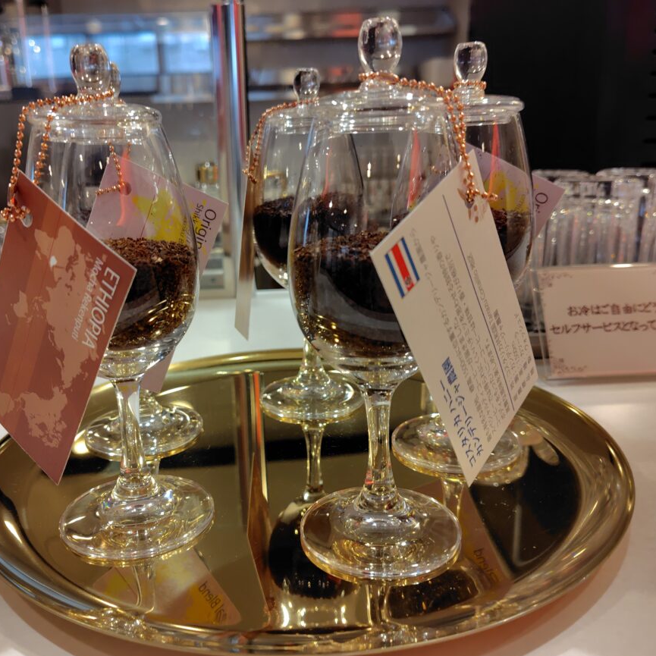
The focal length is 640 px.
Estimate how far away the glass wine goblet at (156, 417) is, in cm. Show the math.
Endpoints: (116, 65), (88, 448)
Actual size ≈ 18.5 cm
Apparent size = √((116 − 88)² + (448 − 65)²) = 384 px
Distance from the camera = focal length × actual size ÷ apparent size = 640 × 18.5 ÷ 384 = 30.8 cm
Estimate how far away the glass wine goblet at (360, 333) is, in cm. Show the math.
Endpoints: (374, 17), (378, 582)
Actual size ≈ 19.1 cm
Apparent size = √((378 − 374)² + (582 − 17)²) = 565 px
Distance from the camera = focal length × actual size ÷ apparent size = 640 × 19.1 ÷ 565 = 21.6 cm
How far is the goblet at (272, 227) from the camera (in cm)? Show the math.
Endpoints: (296, 69), (341, 419)
Actual size ≈ 19.0 cm
Apparent size = √((341 − 296)² + (419 − 69)²) = 353 px
Distance from the camera = focal length × actual size ÷ apparent size = 640 × 19.0 ÷ 353 = 34.4 cm
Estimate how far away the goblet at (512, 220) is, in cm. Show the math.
Endpoints: (479, 41), (451, 477)
Actual size ≈ 19.3 cm
Apparent size = √((479 − 451)² + (477 − 41)²) = 437 px
Distance from the camera = focal length × actual size ÷ apparent size = 640 × 19.3 ÷ 437 = 28.3 cm
